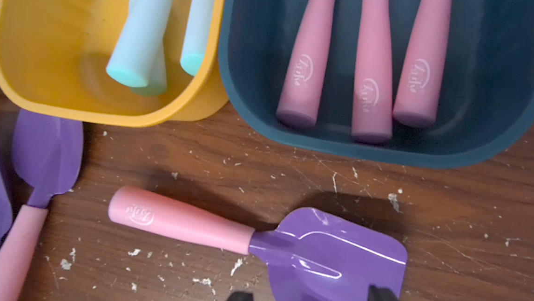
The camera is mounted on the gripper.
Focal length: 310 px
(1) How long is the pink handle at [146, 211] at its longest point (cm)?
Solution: About 10.2cm
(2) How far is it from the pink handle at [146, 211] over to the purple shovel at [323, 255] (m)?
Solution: About 0.126m
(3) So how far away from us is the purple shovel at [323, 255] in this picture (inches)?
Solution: About 8.1in
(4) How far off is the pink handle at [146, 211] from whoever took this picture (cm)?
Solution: About 22.0cm
